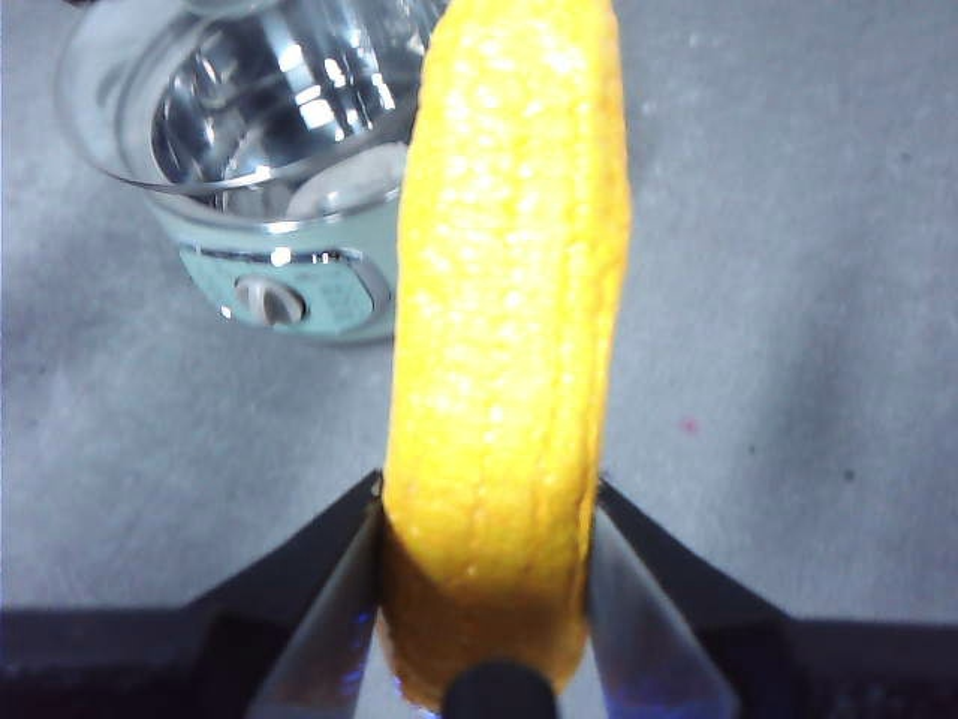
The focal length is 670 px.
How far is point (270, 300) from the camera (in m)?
0.378
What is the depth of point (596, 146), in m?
0.098
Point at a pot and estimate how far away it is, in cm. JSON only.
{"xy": [279, 226], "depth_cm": 34.9}
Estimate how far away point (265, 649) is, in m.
0.068
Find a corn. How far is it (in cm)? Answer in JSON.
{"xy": [508, 345], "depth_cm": 9.7}
